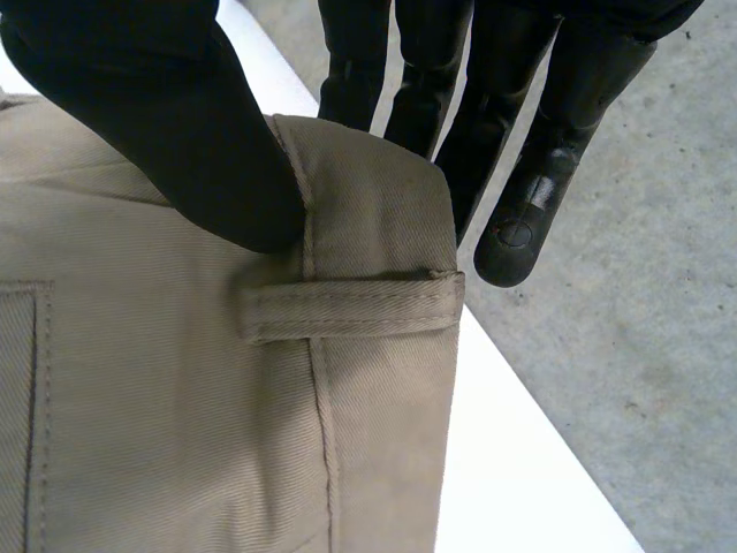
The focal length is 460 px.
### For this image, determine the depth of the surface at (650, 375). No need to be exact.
Roughly 23 inches.

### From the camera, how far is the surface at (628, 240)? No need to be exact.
Roughly 23 inches.

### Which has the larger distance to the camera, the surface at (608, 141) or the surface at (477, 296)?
The surface at (477, 296).

